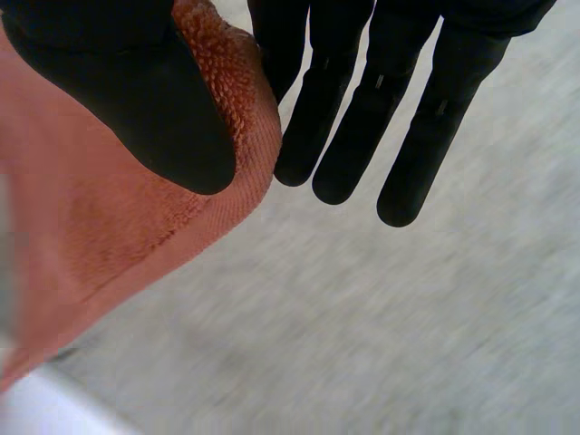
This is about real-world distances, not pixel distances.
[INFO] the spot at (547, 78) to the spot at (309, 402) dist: 60.1 centimetres
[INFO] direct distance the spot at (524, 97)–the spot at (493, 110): 4.8 centimetres
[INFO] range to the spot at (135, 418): 48.6 centimetres
